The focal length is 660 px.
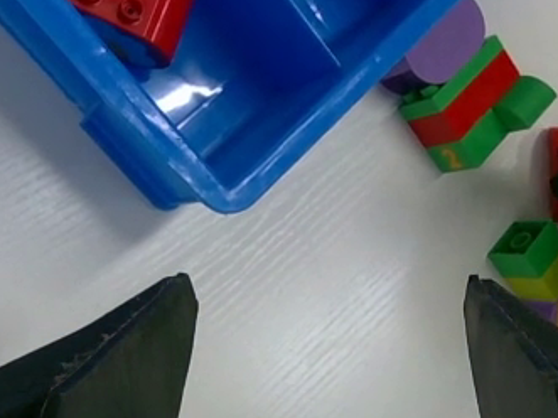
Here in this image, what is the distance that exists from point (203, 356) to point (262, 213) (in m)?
0.07

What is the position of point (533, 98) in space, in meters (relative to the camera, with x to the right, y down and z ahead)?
(0.142, -0.062, 0.355)

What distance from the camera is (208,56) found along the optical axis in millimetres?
319

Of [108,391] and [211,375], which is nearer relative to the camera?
[108,391]

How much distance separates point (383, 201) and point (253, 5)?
0.425ft

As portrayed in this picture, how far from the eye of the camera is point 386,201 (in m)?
0.36

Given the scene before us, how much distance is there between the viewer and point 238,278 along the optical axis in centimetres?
32.4

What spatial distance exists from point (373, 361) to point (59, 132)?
0.635ft

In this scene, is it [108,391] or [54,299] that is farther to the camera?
[54,299]

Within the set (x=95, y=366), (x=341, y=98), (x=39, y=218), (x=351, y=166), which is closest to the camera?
(x=95, y=366)

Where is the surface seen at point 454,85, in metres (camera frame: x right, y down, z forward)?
(0.095, -0.067, 0.348)

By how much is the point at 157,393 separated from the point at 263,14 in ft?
0.66

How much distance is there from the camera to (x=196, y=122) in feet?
1.03

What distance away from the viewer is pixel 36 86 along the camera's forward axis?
29.0 cm

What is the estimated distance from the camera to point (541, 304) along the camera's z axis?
382 mm

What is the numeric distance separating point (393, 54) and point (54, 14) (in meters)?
0.13

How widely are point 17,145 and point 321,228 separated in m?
0.15

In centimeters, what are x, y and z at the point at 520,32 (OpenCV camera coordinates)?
(15.6, -11.4, 41.3)

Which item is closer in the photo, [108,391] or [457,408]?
[108,391]

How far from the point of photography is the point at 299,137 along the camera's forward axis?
0.25m

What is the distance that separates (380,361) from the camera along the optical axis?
0.35 m

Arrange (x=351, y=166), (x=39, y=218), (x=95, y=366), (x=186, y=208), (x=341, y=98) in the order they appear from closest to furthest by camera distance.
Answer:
(x=95, y=366)
(x=341, y=98)
(x=39, y=218)
(x=186, y=208)
(x=351, y=166)

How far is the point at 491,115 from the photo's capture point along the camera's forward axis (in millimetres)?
358
